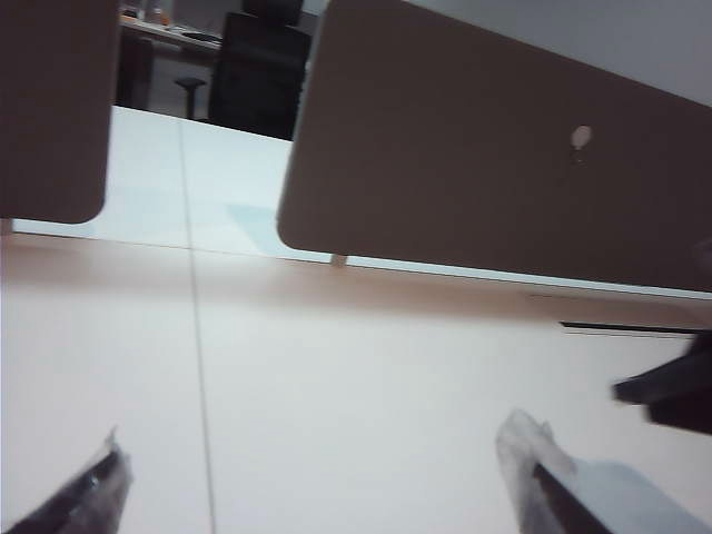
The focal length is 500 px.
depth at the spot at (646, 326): 84 centimeters
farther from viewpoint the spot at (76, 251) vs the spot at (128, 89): the spot at (128, 89)
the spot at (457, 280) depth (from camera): 80 centimeters
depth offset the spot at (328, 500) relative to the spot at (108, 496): 28 centimeters
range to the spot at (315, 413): 44 centimeters
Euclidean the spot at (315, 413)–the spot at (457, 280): 42 centimeters
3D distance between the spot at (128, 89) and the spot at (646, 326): 333 centimeters
